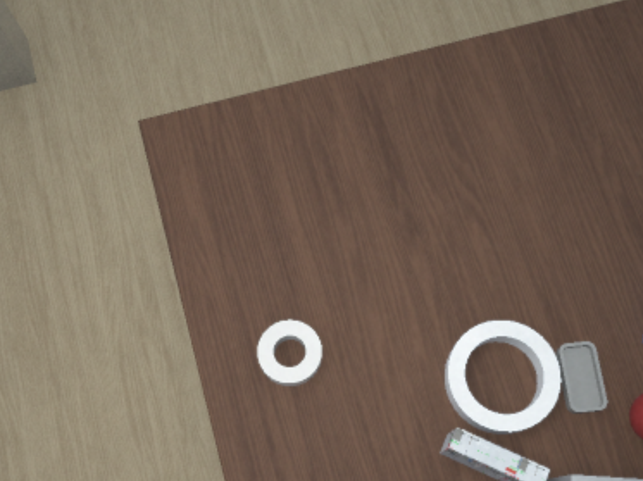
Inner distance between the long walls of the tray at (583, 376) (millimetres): 30
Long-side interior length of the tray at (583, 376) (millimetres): 61
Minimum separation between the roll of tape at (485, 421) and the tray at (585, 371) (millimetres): 7
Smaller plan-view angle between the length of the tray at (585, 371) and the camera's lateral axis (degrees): 84
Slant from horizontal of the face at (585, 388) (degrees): 0
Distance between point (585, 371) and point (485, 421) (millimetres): 120
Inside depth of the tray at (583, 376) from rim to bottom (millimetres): 8
